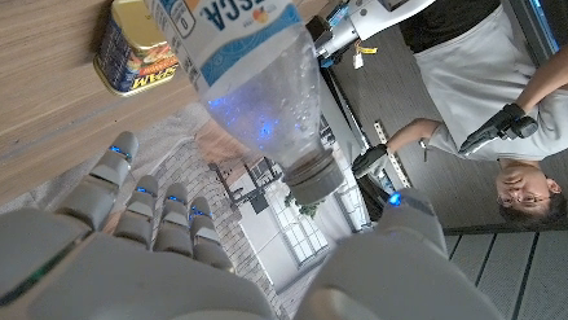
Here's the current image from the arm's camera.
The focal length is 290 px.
**Question:** Tell me how far it is between the surface at (47, 18) and the surface at (186, 79). Roughly is fine.
**Answer:** 0.40 meters

**Question:** how far apart the surface at (274, 61) and the surface at (409, 58)
Roughly is fine.
**Answer:** 2.04 meters

**Question:** What's the z-distance of the surface at (291, 78) from the camera? Roughly is fine.
**Answer:** 0.14 meters

**Question:** I want to know how far the surface at (47, 18) is from the camera. Roughly is fine.
**Answer:** 0.22 meters

